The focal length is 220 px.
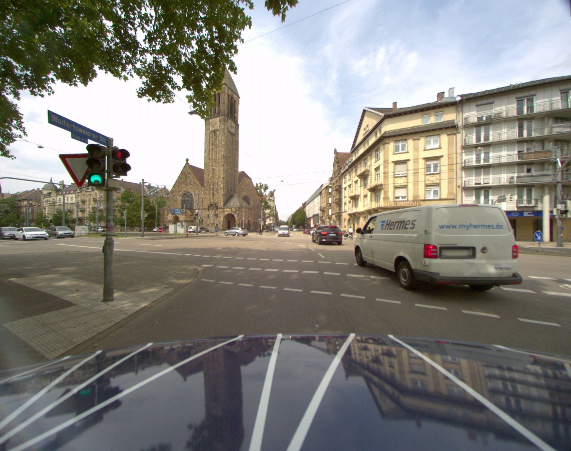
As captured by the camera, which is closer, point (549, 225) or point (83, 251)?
point (83, 251)

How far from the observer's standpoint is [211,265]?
9.42 metres

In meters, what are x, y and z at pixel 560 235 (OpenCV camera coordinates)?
(35.22, 1.23, 28.75)

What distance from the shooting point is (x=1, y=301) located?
4459 millimetres

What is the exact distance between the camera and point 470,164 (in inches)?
1152

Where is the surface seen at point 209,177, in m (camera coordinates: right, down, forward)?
(-21.71, -13.64, 60.67)

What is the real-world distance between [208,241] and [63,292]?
57.2 feet

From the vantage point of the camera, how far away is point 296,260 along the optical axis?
36.4 feet

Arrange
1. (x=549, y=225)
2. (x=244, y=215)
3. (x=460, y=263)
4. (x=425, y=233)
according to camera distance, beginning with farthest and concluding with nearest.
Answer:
(x=244, y=215), (x=549, y=225), (x=425, y=233), (x=460, y=263)

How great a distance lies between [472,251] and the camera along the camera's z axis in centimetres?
391

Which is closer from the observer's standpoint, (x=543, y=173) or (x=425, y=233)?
(x=425, y=233)

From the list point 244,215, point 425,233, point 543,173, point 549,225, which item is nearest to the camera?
point 425,233

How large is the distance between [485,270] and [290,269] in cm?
614

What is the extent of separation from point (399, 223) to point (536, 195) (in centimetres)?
3524

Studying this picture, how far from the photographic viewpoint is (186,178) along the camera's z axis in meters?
64.1

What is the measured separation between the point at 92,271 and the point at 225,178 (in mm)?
54651

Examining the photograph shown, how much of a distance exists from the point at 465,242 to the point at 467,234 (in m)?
0.14

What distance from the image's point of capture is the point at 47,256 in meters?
11.0

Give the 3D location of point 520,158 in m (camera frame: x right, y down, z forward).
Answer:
(28.74, -8.22, 27.27)

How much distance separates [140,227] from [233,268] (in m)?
68.1

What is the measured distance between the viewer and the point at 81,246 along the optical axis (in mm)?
17656

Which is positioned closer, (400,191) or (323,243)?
(323,243)

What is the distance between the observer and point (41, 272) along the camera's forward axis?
23.3ft
